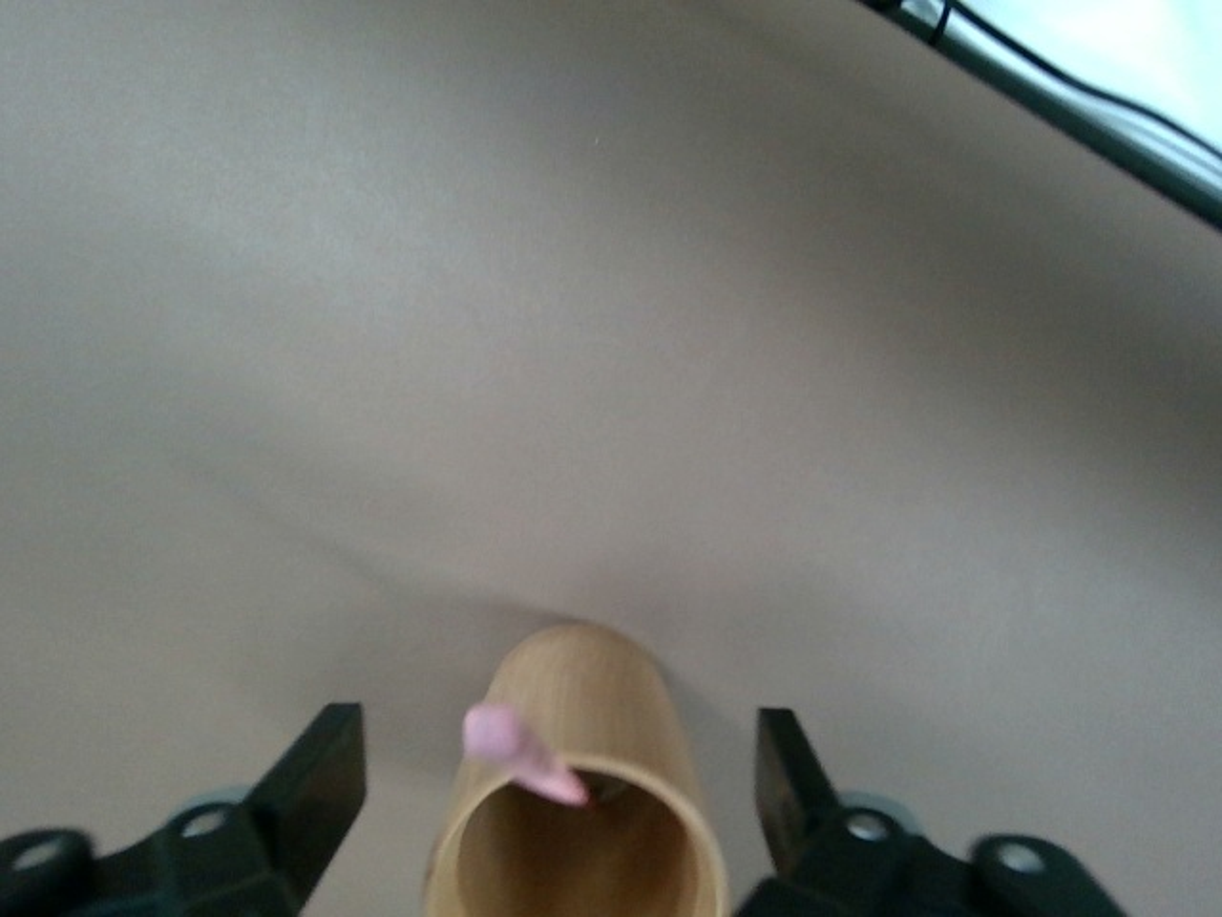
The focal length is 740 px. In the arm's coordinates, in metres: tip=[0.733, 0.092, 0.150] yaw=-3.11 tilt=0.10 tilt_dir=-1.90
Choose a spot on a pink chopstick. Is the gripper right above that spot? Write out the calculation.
Pink chopstick: at (520, 749)
Spot straight below the gripper: (574, 596)
Error right in the picture ≈ -0.014 m
Error up in the picture ≈ -0.018 m
Picture right, in the arm's axes = (cos(yaw), sin(yaw)) = (cos(-3.11), sin(-3.11)) = (-1.000, -0.032)
Picture up, in the arm's axes = (-sin(yaw), cos(yaw)) = (0.032, -1.000)
Move = error right × picture right + error up × picture up = -0.014 × (-1.000, -0.032) + (-0.018) × (0.032, -1.000) = (0.013, 0.018) m
Goal = tip + move = (0.733, 0.092) + (0.013, 0.018) = (0.746, 0.110) m
Length of the move = √(0.013² + 0.018²) = 0.022 m
Lined up (within 0.02 m)? 0.022 ≥ 0.02, so no
